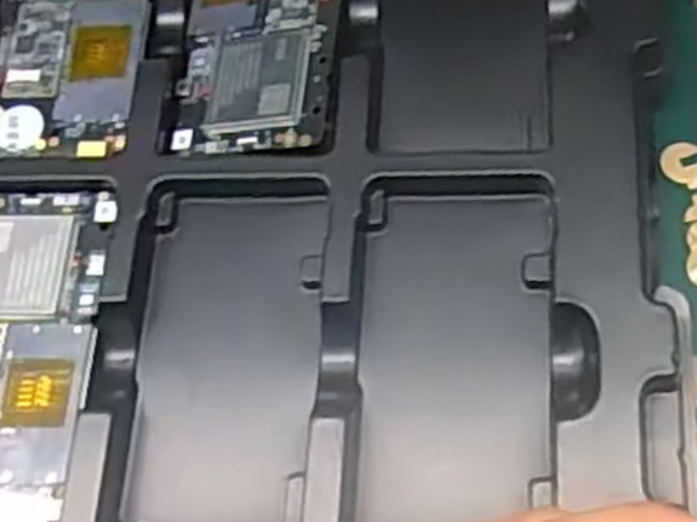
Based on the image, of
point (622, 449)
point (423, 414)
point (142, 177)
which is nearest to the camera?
point (622, 449)

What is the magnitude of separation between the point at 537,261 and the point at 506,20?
0.10 metres

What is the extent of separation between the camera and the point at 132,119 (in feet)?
1.33

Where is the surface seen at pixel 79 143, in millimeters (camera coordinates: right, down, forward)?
(-108, -48, 408)

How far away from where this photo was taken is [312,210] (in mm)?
377

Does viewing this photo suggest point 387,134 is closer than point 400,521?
No

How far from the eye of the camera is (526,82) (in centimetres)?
37.9

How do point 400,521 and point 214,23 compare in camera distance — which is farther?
point 214,23

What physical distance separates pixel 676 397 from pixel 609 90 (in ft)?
0.38

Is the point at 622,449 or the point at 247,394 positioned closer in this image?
the point at 622,449

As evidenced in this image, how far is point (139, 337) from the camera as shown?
0.38 m

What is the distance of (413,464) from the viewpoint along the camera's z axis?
35.3 centimetres

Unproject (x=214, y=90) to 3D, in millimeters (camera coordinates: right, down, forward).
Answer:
(-53, -68, 400)

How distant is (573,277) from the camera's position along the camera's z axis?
1.134 feet

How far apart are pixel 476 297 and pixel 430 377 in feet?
0.11

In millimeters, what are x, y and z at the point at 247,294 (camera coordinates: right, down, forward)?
(-37, 12, 376)

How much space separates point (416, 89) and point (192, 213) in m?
0.10

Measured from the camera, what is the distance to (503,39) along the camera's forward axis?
39.1cm

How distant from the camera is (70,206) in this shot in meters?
0.40

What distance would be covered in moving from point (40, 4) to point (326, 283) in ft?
0.60

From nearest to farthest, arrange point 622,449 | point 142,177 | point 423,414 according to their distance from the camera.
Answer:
point 622,449 → point 423,414 → point 142,177

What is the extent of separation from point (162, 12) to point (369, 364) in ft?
0.57

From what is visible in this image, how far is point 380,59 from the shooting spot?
0.40 meters
